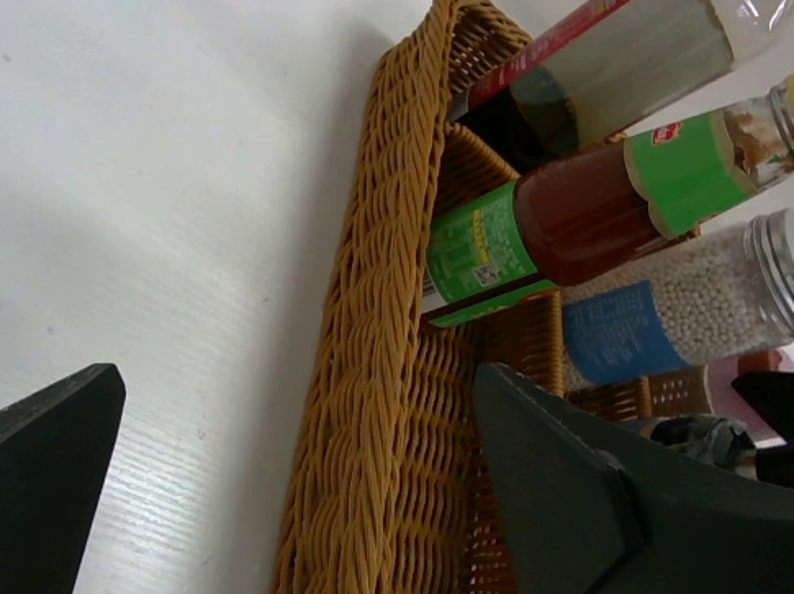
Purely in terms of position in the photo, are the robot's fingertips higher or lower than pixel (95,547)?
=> higher
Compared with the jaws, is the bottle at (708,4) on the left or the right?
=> right
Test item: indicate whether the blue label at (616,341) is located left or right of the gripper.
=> right
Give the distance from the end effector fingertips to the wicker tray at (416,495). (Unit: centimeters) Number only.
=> 16.6
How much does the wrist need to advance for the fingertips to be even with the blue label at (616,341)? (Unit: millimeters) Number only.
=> 106
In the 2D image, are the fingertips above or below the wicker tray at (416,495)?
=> above
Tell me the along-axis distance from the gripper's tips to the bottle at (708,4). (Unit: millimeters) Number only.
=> 183
